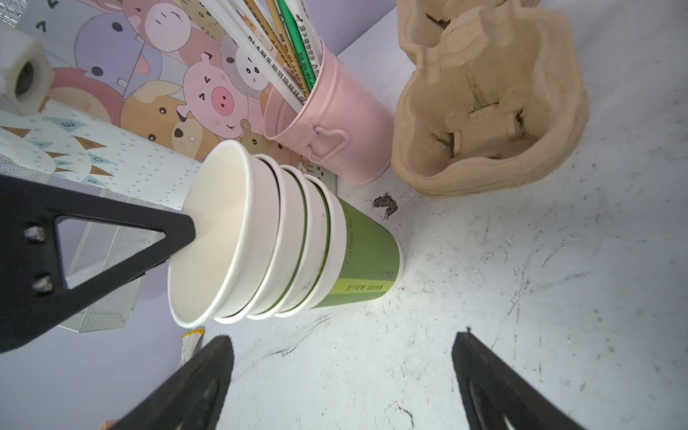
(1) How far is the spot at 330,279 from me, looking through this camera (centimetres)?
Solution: 13.4 cm.
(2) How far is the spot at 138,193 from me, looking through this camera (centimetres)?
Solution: 24.1 cm.
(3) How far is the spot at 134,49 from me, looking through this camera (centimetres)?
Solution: 17.3 cm.
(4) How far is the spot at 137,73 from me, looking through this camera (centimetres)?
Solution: 17.2 cm.
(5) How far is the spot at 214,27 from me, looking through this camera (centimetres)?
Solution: 22.9 cm.
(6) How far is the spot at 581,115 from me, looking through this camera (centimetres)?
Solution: 11.3 cm.
